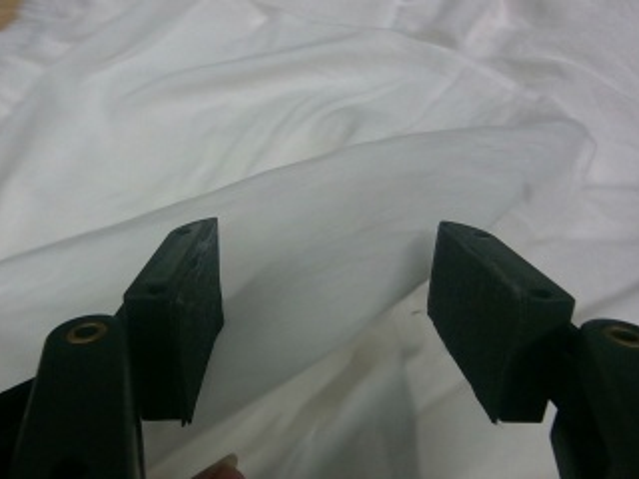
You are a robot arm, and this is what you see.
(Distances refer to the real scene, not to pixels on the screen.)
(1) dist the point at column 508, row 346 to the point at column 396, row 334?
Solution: 0.095 m or so.
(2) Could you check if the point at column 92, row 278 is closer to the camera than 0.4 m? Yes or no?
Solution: yes
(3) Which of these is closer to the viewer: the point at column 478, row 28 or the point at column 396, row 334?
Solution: The point at column 396, row 334 is closer.
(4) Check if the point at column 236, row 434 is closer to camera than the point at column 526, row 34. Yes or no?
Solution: yes
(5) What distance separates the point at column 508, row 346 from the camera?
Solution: About 0.079 m.
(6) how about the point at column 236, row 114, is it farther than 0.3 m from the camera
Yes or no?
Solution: no
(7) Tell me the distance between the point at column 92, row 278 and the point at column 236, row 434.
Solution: Best guess: 0.094 m.
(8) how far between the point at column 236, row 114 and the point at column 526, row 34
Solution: About 0.177 m apart.
